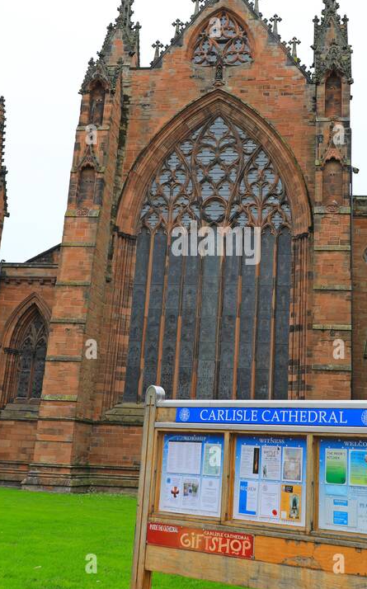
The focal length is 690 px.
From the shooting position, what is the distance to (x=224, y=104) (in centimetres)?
2502

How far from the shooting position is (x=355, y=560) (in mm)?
5406

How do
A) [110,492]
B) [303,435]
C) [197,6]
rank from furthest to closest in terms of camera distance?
[197,6], [110,492], [303,435]

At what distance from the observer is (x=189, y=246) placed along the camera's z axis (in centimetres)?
2430

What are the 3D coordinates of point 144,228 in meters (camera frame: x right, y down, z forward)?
(-1.37, -2.37, 24.75)

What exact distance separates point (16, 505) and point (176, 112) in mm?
14654

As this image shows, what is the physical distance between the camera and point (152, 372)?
2308 cm

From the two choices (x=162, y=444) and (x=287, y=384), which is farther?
(x=287, y=384)

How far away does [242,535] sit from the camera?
6098 mm

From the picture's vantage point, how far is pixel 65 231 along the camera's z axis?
22953 millimetres

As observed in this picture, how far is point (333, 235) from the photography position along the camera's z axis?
21.0m

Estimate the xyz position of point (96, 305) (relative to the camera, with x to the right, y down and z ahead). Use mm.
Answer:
(-2833, 355, 22983)

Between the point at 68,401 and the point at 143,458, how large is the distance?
48.8 feet

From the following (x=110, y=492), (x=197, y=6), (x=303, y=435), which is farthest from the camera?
(x=197, y=6)

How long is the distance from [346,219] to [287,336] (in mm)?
4312

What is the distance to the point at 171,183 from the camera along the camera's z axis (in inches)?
985

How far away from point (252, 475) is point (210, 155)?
19.9 metres

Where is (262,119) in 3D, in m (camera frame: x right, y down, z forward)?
(2.80, -6.20, 24.30)

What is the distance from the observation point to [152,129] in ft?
81.9

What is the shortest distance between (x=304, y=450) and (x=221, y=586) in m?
3.15

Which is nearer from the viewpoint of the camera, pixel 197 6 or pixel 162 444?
pixel 162 444

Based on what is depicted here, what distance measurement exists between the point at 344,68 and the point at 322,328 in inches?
346

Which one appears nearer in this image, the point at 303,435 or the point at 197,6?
the point at 303,435
